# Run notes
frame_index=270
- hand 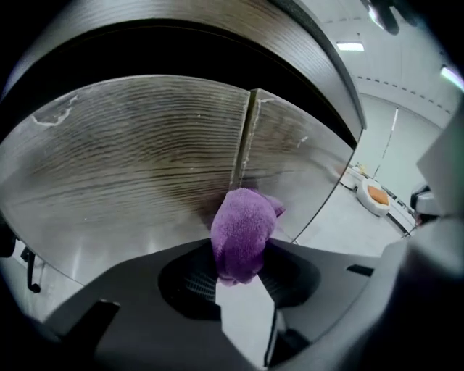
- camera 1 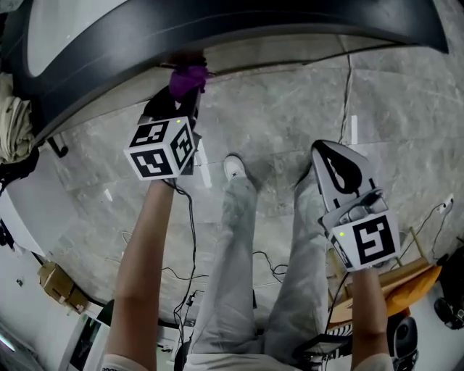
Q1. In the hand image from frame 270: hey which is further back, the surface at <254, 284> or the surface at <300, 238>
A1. The surface at <300, 238>

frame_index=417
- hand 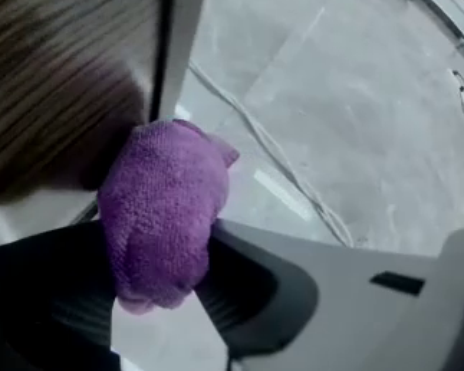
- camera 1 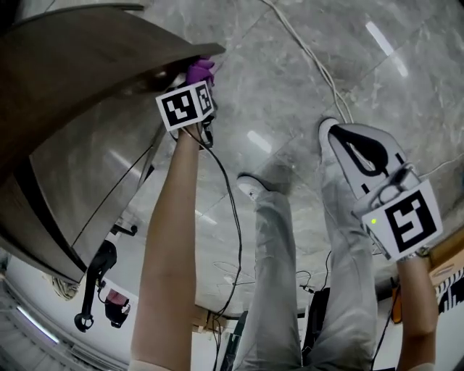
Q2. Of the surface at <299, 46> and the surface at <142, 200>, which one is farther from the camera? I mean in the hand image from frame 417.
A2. The surface at <299, 46>

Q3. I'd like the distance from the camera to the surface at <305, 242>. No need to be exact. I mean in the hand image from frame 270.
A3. 27 inches

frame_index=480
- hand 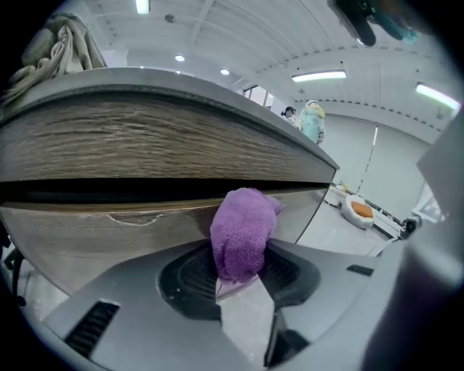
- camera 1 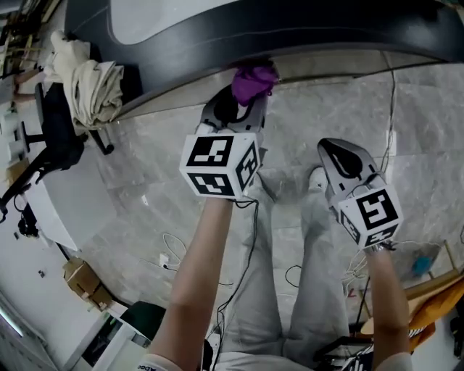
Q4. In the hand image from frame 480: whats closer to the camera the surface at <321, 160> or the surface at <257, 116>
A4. The surface at <257, 116>

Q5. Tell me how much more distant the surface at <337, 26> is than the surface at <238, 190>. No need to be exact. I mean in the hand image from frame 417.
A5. 11 inches

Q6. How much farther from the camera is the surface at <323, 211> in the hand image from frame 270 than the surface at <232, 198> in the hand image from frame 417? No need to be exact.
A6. 25 inches

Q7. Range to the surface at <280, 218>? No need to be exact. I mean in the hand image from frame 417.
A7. 17 inches

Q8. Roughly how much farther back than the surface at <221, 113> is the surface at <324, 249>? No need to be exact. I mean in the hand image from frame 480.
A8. 32 inches

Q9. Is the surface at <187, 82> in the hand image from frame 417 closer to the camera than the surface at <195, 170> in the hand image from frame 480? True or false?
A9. False

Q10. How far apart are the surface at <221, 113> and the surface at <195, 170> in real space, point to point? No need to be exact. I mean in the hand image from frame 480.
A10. 2 inches

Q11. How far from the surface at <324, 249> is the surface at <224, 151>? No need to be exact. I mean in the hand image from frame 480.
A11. 58 inches

